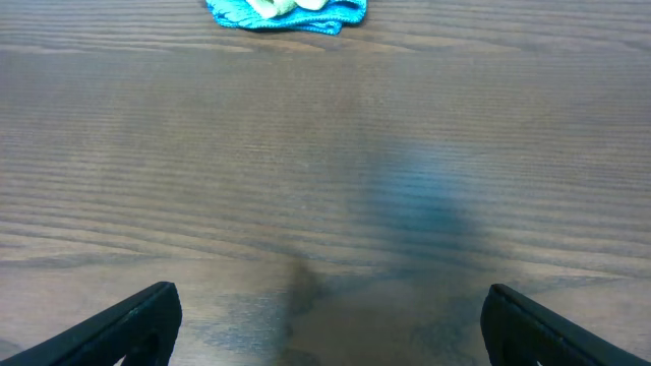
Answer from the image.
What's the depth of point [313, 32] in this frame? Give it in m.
0.287 metres
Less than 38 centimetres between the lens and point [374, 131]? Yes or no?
Yes
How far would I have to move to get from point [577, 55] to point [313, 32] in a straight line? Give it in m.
0.212 metres
